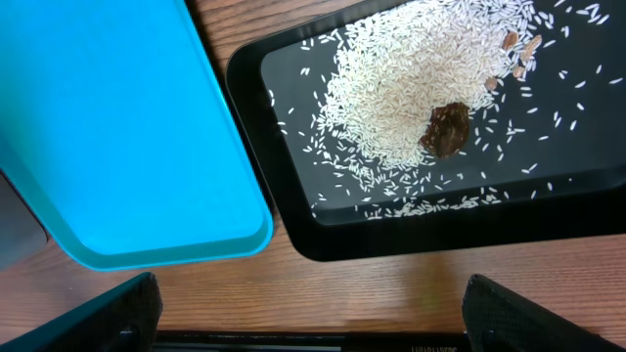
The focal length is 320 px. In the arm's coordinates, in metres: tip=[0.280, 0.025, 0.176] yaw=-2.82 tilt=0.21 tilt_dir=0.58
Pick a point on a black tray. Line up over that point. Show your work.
Black tray: pixel (572, 211)
Going straight down, the gripper lands at: (358, 115)
Offset right in the picture ≈ 0.166 m
Offset up in the picture ≈ -0.059 m
Picture right, in the arm's axes = (cos(yaw), sin(yaw)) = (cos(-2.82), sin(-2.82)) = (-0.949, -0.316)
Picture up, in the arm's axes = (-sin(yaw), cos(yaw)) = (0.316, -0.949)
Move = offset right × picture right + offset up × picture up = 0.166 × (-0.949, -0.316) + (-0.059) × (0.316, -0.949) = (-0.176, 0.004) m
Goal = tip + move = (0.280, 0.025) + (-0.176, 0.004) = (0.104, 0.029) m
Distance to move = √((-0.176)² + 0.004²) = 0.176 m
Lined up before moving (within 0.02 m)? 0.176 ≥ 0.02, so no
